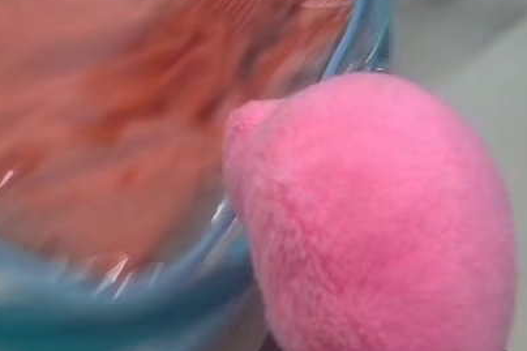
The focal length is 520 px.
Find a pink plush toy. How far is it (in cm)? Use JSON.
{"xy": [367, 195], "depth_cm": 5.4}
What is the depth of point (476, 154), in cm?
6.2
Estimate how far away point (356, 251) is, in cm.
5.4
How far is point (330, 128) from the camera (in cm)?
5.9
